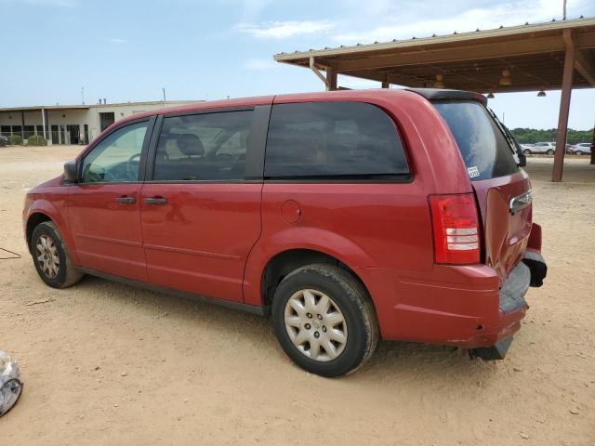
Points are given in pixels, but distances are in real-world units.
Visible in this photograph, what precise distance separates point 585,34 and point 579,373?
41.3 ft

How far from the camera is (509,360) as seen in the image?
3277mm

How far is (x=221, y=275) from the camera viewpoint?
341 centimetres

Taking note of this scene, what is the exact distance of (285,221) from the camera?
303cm

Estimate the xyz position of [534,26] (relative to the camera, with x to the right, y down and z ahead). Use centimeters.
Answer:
(574, -477, 1186)

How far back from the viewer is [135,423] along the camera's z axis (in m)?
2.59

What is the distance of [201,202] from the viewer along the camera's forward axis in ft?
11.2

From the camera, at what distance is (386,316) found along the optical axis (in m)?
2.76

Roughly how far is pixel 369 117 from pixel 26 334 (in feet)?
9.89

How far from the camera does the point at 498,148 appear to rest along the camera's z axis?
10.5 ft

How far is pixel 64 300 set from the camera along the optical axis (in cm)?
447

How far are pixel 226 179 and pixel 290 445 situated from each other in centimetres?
174

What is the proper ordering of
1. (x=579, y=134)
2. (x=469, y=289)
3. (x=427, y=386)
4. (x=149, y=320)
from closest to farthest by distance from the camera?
(x=469, y=289), (x=427, y=386), (x=149, y=320), (x=579, y=134)

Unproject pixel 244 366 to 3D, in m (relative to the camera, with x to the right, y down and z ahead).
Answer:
(-0.35, 0.95, 3.22)

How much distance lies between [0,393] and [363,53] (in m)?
14.1

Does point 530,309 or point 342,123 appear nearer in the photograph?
point 342,123

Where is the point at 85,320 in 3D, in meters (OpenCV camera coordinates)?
(-1.74, 0.80, 4.00)

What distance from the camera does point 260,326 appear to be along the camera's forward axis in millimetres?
3857

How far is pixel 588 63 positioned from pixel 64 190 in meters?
17.3

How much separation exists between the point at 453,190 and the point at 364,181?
49 centimetres

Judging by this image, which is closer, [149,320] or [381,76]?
[149,320]

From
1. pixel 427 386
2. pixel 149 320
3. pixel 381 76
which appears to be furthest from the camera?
pixel 381 76

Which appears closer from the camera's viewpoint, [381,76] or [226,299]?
[226,299]
